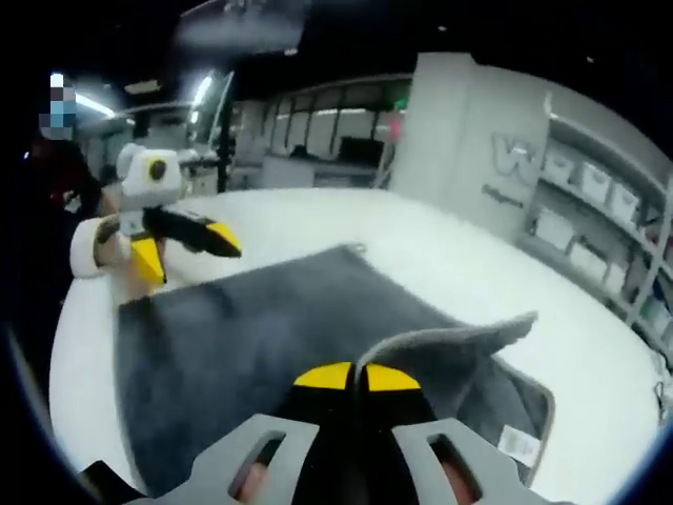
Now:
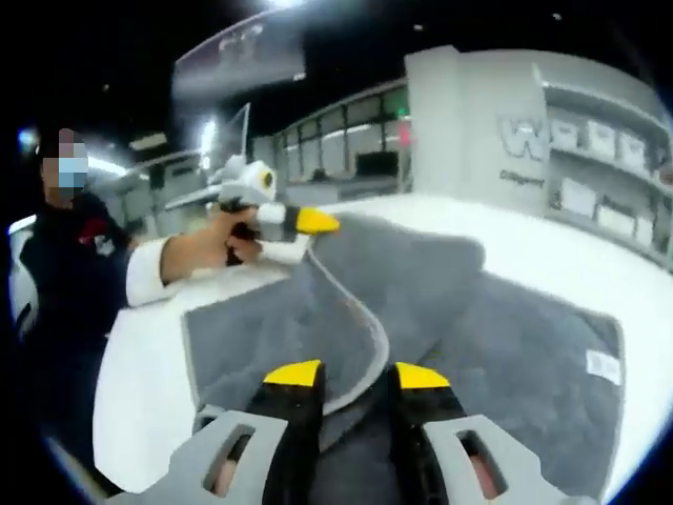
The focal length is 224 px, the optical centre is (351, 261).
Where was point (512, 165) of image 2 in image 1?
[496, 182]
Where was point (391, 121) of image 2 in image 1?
[387, 112]
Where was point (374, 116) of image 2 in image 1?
[372, 102]
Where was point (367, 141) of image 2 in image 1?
[357, 126]
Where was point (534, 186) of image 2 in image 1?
[513, 207]
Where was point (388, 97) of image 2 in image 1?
[391, 88]
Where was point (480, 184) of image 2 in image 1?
[459, 193]
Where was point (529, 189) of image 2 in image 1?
[507, 209]
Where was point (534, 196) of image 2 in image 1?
[511, 216]
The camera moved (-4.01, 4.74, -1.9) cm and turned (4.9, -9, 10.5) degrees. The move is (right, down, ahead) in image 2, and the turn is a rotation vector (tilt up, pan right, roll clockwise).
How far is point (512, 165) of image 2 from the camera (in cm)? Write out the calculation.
Same point in image 1: (496, 182)
Lens distortion: too large to triangulate
Depth ≈ 177.9 cm
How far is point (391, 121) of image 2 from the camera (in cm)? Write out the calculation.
Same point in image 1: (387, 112)
Lens distortion: too large to triangulate
Depth ≈ 320.6 cm
